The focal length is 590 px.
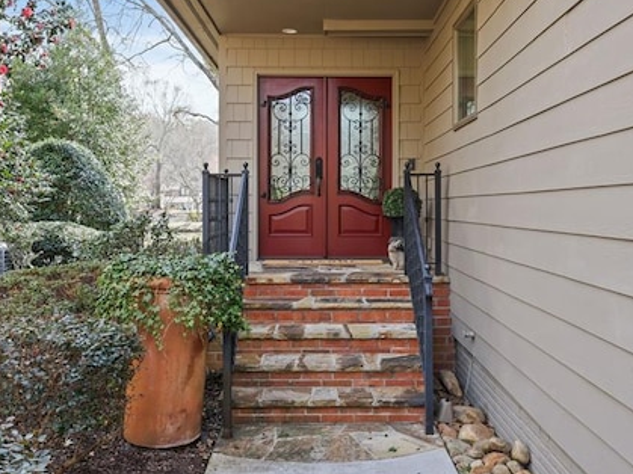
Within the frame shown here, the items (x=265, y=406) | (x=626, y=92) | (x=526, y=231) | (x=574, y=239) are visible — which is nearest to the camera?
(x=626, y=92)

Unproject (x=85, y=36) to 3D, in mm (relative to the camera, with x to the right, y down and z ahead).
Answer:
(-4592, -3976, 11197)

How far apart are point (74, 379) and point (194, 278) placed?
0.89 metres

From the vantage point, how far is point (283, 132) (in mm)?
6003

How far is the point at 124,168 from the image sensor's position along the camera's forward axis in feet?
38.6

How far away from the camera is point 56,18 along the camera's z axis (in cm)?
557

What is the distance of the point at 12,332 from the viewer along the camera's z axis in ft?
8.63

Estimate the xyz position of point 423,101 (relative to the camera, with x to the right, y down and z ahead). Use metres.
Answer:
(1.08, -1.37, 5.98)

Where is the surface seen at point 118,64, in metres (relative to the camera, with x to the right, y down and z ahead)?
(-4.29, -3.75, 12.30)

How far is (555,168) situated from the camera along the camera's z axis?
2.74m

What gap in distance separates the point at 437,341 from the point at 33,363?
3.12 metres

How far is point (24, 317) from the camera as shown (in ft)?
10.3

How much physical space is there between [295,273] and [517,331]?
201 centimetres

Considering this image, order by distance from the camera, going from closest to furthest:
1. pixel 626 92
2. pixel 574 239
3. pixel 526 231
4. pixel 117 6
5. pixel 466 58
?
pixel 626 92 → pixel 574 239 → pixel 526 231 → pixel 466 58 → pixel 117 6

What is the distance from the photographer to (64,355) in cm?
267

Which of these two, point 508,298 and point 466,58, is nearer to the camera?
point 508,298

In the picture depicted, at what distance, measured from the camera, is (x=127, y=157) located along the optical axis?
38.9 ft

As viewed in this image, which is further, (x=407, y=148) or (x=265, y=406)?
(x=407, y=148)

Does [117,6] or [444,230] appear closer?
[444,230]

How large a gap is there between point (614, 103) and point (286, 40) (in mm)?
4252

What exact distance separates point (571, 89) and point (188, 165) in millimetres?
19027

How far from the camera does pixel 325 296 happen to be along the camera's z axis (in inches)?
182

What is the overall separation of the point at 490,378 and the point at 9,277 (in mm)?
4086
